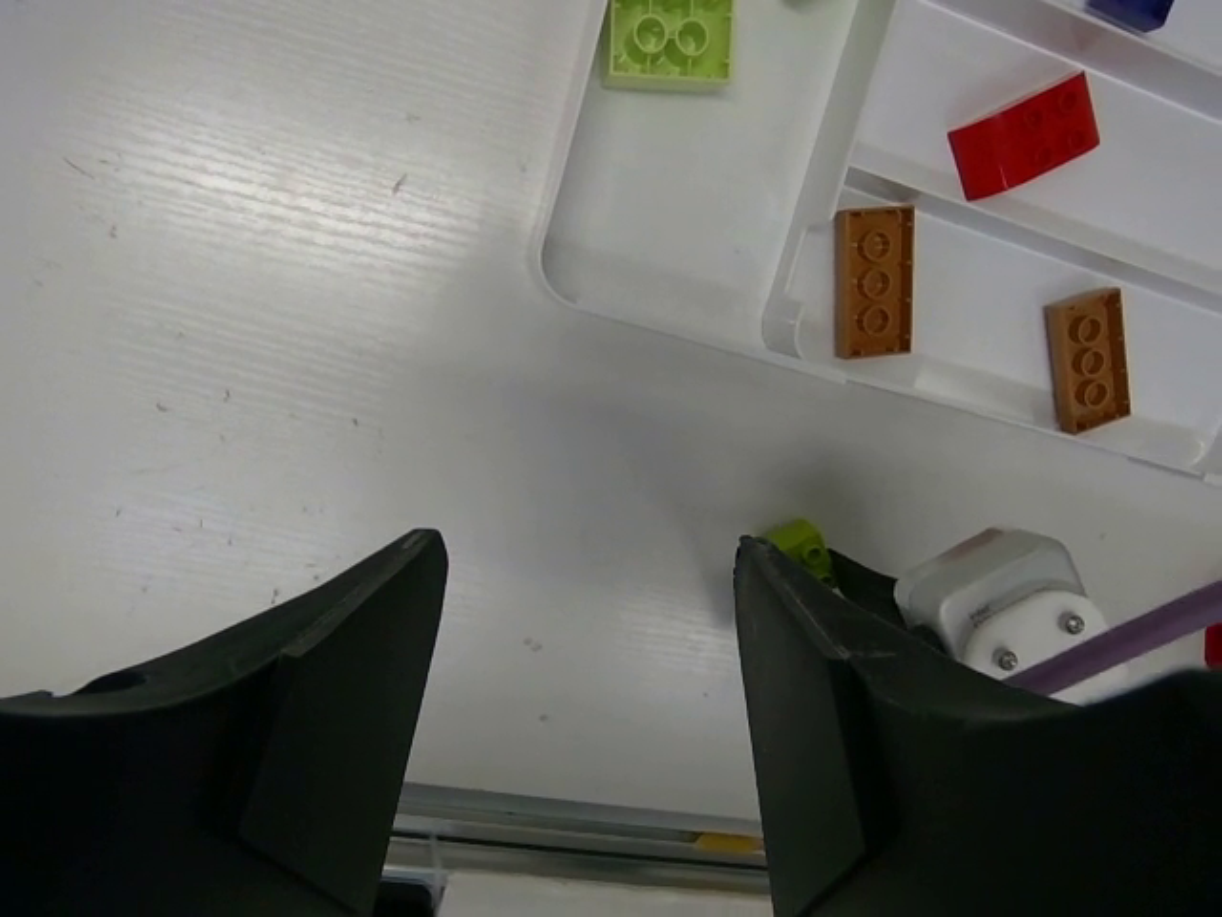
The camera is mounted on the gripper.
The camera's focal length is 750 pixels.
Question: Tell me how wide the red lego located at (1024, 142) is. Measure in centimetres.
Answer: That'd be about 3.1cm.

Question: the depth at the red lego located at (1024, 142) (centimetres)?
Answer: I'd estimate 31.8cm.

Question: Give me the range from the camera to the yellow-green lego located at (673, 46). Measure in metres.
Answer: It's roughly 0.281m from the lens.

